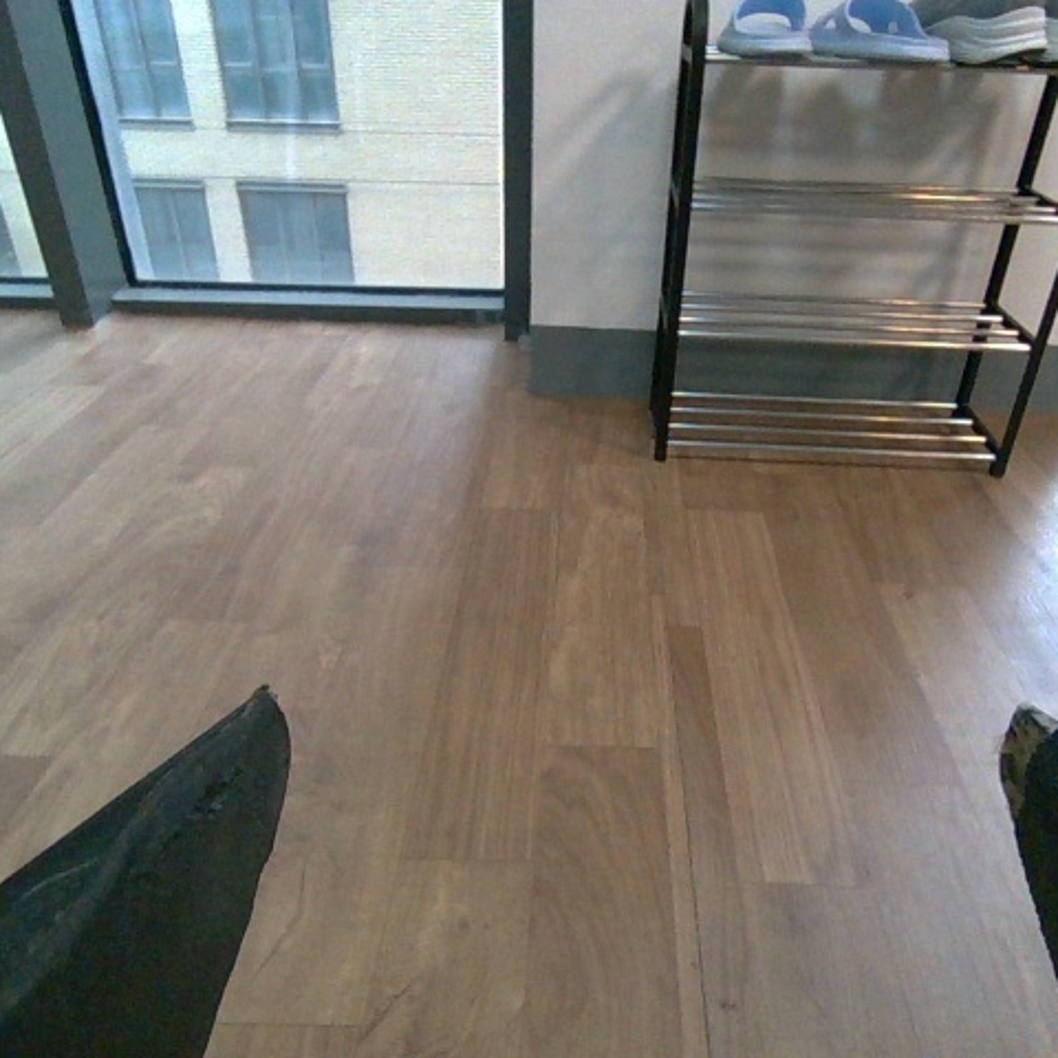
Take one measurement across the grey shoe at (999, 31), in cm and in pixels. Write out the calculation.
Physical span ~ 11.7 cm
Endpoints: (929, 31), (1045, 31)
Span in pixels = 1045 - 929 = 116 px
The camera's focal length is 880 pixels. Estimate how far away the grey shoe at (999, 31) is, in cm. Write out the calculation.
Distance = focal length * physical span / span in pixels = 880 * 11.7 / 116 = 88.8 cm
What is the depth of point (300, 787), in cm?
72.3
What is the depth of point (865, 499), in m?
1.170
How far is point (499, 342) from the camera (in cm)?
167.7
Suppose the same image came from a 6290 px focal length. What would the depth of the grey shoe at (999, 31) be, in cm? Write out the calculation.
Distance = focal length * physical span / span in pixels = 6290 * 11.7 / 116 = 634.4 cm
